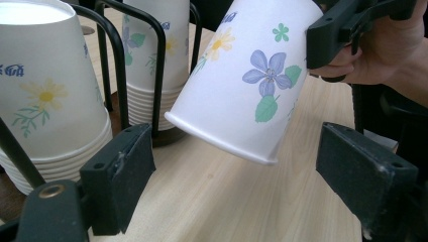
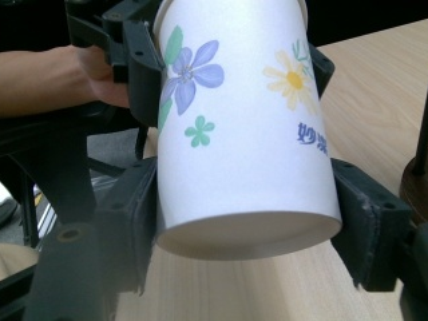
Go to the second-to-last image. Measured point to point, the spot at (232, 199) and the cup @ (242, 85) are 14.2cm apart.
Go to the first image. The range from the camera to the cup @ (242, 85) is 9.9cm.
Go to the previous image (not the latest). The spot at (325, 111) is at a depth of 37.9cm.
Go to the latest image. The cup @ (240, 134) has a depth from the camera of 6.8cm.
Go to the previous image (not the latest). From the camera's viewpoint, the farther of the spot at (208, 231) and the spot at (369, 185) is the spot at (208, 231).
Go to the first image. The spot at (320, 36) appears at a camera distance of 10.4cm.
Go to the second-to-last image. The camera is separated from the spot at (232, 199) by 20.9cm.
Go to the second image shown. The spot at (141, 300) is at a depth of 19.4cm.
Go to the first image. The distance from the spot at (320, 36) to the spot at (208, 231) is 16.2cm.
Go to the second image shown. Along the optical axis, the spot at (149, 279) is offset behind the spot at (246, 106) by 13.5cm.
